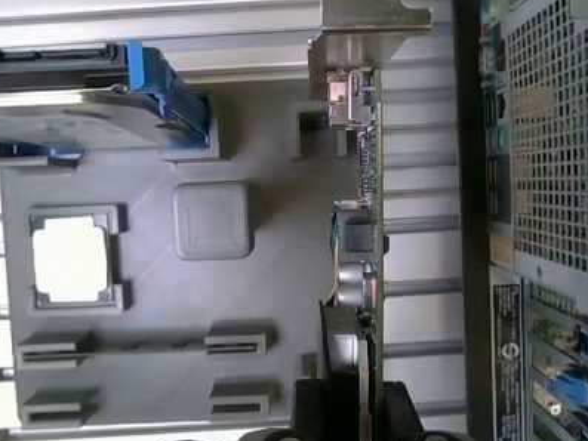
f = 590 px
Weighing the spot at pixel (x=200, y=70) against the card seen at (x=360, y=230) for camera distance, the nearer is the card seen at (x=360, y=230).
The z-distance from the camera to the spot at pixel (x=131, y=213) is 35.6 centimeters.
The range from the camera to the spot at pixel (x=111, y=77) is 20.3 centimeters.
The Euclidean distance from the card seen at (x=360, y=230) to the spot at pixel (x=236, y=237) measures 17.3 centimeters.
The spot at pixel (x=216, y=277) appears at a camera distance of 35.8 centimeters.
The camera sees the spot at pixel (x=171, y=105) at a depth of 23.2 centimeters.
